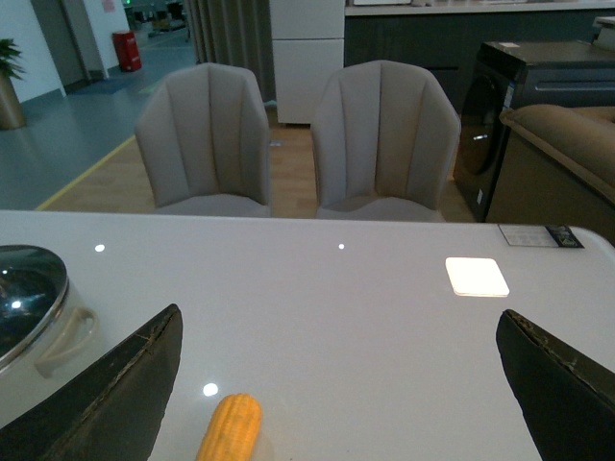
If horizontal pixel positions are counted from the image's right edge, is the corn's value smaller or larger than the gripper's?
larger
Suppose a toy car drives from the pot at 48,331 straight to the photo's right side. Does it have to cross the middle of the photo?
yes
